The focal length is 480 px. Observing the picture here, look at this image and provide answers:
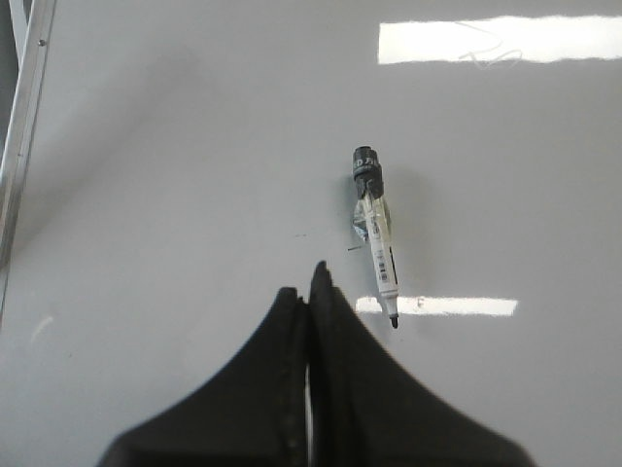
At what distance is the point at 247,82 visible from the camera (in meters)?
0.423

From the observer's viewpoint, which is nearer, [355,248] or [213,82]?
[355,248]

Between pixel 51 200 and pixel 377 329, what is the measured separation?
0.285 m

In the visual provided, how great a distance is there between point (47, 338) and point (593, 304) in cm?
41.8

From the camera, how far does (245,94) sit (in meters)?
0.419

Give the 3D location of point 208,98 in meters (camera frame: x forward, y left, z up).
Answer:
(0.419, 0.091, 0.099)

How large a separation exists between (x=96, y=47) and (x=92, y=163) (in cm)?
11.3

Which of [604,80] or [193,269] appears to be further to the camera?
[604,80]

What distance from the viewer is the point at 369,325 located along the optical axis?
36.7 cm

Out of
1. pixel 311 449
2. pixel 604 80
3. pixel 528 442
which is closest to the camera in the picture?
pixel 311 449

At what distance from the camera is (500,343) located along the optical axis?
361 mm

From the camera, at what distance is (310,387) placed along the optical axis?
4.35 inches

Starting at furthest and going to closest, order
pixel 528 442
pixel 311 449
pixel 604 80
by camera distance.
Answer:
1. pixel 604 80
2. pixel 528 442
3. pixel 311 449

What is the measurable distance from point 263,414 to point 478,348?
33.2 centimetres

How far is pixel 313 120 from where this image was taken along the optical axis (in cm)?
41.2

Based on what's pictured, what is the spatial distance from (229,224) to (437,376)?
198 millimetres

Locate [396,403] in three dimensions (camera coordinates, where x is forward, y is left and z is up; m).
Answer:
(0.071, -0.012, -0.028)

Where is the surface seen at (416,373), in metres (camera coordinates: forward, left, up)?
(0.357, -0.078, -0.120)

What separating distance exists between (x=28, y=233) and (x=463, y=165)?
36.1cm

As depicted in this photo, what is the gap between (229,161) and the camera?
404 mm

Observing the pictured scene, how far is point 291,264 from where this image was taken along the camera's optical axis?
14.96 inches

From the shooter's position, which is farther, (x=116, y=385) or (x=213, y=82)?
(x=213, y=82)

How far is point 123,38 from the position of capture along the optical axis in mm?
438
